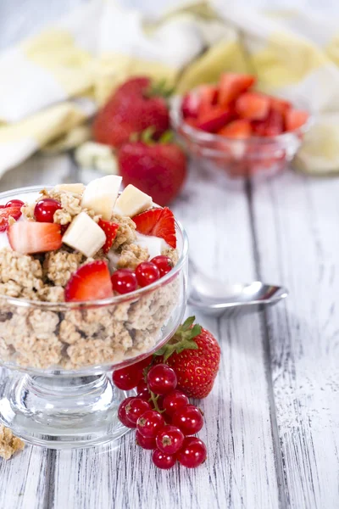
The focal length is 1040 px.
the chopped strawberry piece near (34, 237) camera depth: 477 mm.
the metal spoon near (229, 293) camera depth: 590 mm.
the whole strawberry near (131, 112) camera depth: 730 mm.
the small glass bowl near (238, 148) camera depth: 709 mm.
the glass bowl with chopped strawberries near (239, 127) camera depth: 716 mm.
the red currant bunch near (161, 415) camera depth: 505 mm.
